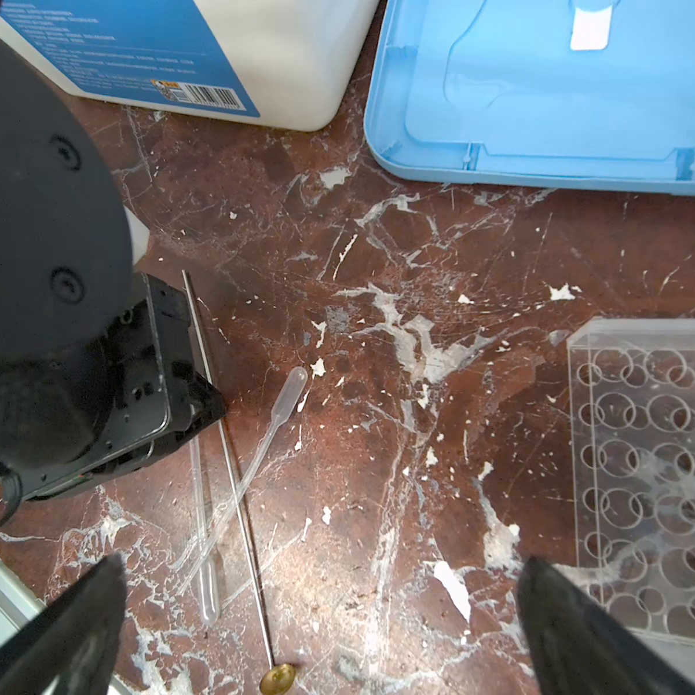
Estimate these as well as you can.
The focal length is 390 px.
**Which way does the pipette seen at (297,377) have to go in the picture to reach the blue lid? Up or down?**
up

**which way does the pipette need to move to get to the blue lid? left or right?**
right

